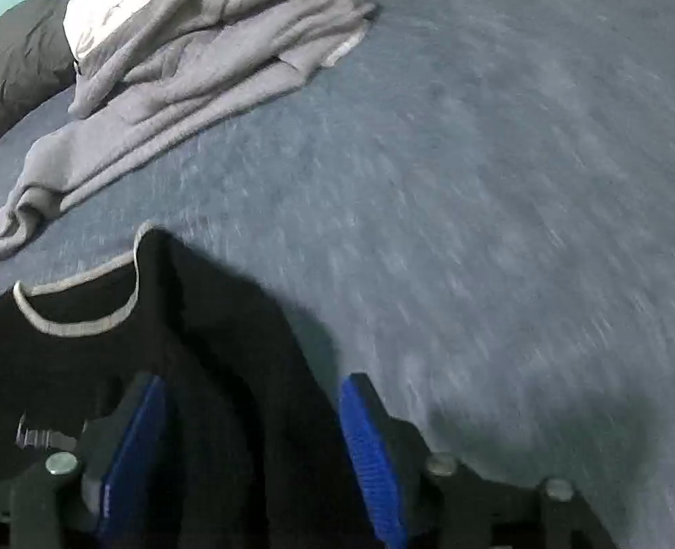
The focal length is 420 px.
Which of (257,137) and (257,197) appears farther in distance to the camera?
(257,137)

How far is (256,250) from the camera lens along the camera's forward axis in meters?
0.289

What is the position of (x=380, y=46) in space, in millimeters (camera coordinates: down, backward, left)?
(-236, -395, -54)

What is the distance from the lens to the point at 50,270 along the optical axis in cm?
33.8

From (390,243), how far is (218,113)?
24.3 cm

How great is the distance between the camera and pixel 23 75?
1.696ft

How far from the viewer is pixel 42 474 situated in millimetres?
57

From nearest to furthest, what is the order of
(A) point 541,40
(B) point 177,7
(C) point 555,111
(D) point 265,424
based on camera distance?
(D) point 265,424 → (C) point 555,111 → (A) point 541,40 → (B) point 177,7

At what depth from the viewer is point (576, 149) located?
0.852 feet

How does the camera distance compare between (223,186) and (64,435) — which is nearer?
(64,435)

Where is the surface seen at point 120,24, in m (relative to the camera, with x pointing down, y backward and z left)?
(-0.355, -0.455, 0.284)

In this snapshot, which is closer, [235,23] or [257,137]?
[257,137]

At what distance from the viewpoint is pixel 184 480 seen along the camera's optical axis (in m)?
0.175

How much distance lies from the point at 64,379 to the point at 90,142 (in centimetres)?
31.4

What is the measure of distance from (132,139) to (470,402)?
41.4 centimetres

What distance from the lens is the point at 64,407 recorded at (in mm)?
240

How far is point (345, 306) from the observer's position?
0.813ft

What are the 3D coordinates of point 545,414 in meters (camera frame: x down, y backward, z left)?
(0.067, -0.184, -0.107)

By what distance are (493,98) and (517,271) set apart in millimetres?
160

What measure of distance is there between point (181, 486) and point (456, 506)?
0.510ft

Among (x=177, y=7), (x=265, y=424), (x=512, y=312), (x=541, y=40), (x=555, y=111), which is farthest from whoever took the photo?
(x=177, y=7)

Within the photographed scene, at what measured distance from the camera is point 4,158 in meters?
0.541

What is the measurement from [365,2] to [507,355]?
16.26 inches
